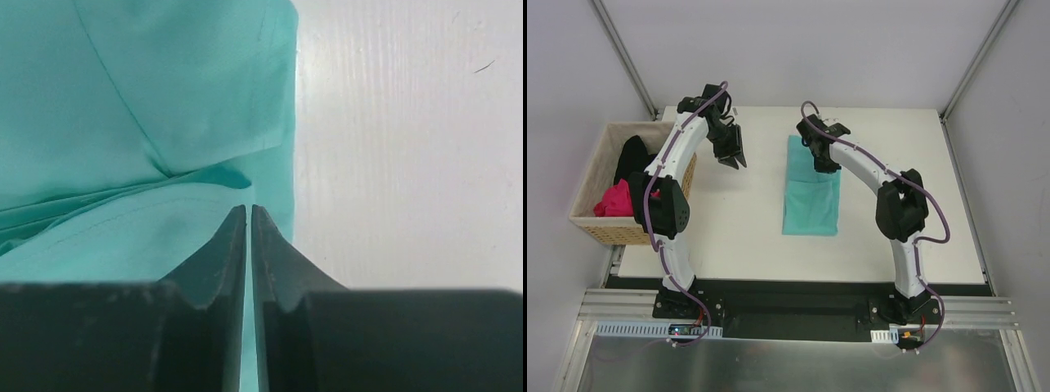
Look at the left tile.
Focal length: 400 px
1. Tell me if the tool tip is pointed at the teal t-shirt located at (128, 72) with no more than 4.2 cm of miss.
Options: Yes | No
No
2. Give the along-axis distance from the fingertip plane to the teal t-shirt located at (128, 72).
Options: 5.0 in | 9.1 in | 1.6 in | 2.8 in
2.8 in
